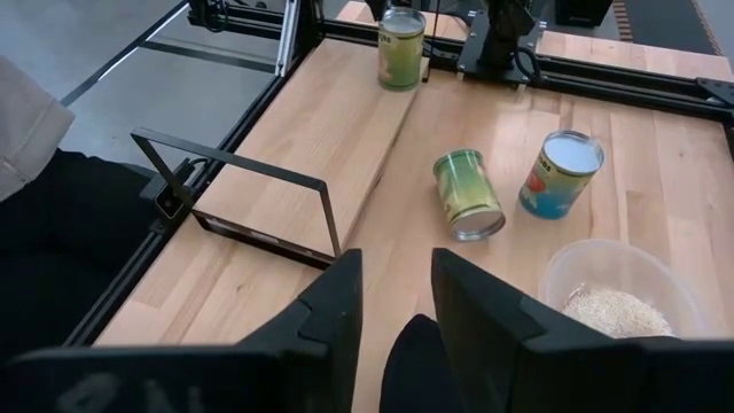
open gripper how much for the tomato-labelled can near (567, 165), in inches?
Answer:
2.4 in
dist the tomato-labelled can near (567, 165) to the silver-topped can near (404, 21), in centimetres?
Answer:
29.0 cm
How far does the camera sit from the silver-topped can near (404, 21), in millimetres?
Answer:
513 mm
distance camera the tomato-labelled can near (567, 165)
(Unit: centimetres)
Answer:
41.6 cm
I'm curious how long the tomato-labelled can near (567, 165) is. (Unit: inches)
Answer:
4.4 in
